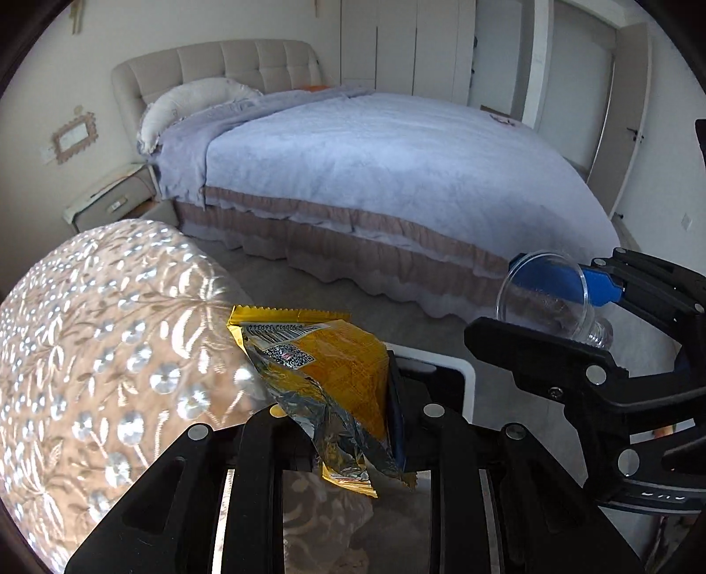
**Question:** I want to know how far the white-rimmed bin at (x=467, y=380) is from the camera. Give it in centimeters. Return JSON.
**Answer:** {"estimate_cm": 38.6}

**Question:** What's the depth of pixel (x=501, y=123) in this frame (centimeters)? Return JSON.
**Answer:** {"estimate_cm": 112.8}

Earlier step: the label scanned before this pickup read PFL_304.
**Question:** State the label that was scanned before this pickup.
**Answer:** The scanned label was PFL_304.

**Question:** Report the depth value at the lilac cover at (x=396, y=176). Give it in centimeters. Return JSON.
**Answer:** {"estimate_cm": 57.0}

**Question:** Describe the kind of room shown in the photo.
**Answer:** It is a bedroom with pale walls and a grey floor.

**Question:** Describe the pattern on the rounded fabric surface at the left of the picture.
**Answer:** It has shiny, silvery flowers and leaves on a beige background.

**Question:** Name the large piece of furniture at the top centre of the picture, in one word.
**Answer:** Bed

